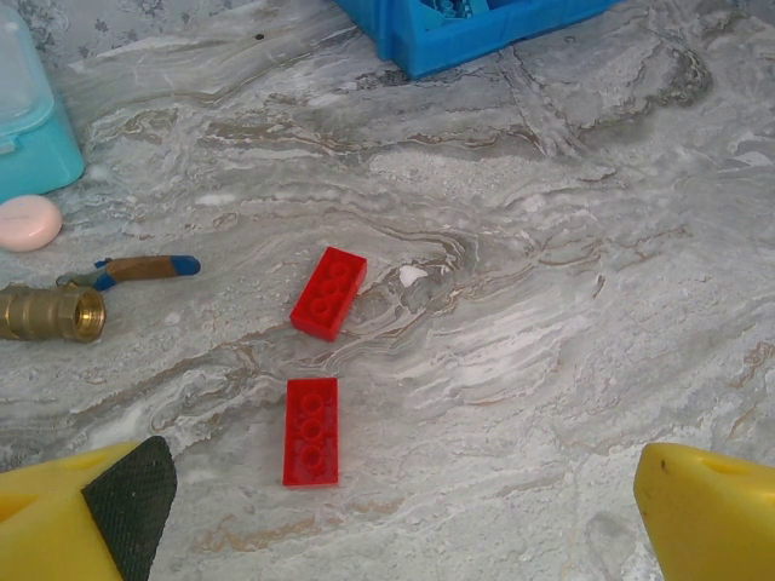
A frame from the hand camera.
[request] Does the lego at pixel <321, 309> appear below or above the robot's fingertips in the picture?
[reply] above
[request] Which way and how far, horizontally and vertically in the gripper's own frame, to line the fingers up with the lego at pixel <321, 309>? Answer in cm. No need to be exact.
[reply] left 5 centimeters, down 8 centimeters
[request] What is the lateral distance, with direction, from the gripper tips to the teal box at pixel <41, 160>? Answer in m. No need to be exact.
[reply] left 0.28 meters
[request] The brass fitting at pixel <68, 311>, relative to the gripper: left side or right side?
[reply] left
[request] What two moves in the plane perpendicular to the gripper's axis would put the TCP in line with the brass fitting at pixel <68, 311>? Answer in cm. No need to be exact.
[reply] left 22 centimeters, down 7 centimeters
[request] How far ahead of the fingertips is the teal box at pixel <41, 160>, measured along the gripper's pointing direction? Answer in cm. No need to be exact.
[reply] 31 centimeters
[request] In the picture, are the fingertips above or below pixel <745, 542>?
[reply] above
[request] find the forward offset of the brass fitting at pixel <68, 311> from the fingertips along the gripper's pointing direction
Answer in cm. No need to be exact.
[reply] 20 centimeters
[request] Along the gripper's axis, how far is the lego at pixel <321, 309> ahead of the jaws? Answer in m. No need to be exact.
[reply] 0.22 meters
